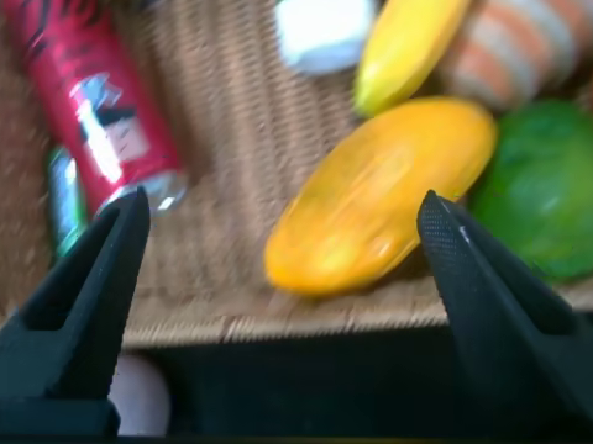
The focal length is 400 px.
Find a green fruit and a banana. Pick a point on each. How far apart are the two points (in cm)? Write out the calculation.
Green fruit: at (565, 185), depth ≈ 15.4 cm
Banana: at (403, 49), depth ≈ 17.4 cm
Offset across the image ≈ 8.3 cm
Depth offset = 17.4 − 15.4 = 2.0 cm
Straight-line distance = √(offset across the image² + depth offset²) = √(8.3² + 2.0²) = 8.5 cm
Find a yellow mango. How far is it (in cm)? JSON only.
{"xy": [379, 191], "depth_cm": 16.3}
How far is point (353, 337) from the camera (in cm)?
23.5
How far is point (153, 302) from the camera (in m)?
0.252
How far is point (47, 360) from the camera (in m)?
0.079
